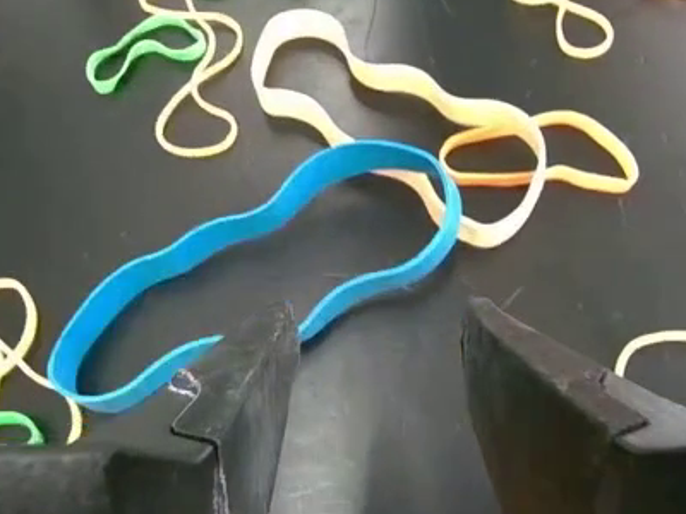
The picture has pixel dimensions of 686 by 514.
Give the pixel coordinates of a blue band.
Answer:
[259, 273]

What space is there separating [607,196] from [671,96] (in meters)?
0.059

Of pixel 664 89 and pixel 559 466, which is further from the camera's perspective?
pixel 664 89

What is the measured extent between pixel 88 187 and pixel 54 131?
0.044m

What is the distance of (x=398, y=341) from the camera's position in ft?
0.627

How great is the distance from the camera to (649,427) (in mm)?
62

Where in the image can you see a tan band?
(439,119)

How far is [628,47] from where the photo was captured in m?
0.243

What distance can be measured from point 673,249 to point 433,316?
8.7 centimetres

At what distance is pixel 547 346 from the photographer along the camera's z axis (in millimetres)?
84

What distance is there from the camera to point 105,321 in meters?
0.203

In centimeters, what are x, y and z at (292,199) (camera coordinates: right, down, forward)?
(-1.9, -2.2, 21.0)

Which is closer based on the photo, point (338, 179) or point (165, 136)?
point (338, 179)

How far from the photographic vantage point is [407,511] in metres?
0.166

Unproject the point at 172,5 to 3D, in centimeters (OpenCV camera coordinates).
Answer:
(-9.3, -13.6, 29.5)

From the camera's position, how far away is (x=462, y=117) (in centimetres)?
22.2

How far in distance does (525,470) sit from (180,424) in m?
0.049

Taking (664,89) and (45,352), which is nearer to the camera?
(45,352)

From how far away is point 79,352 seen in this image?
0.642 ft
